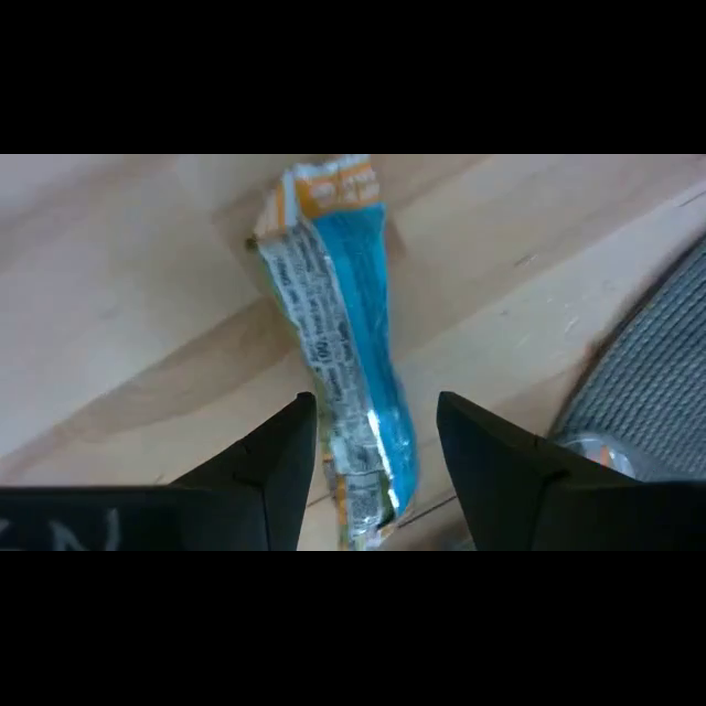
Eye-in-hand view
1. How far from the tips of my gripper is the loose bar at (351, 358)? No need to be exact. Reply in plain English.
It measures 2 cm.
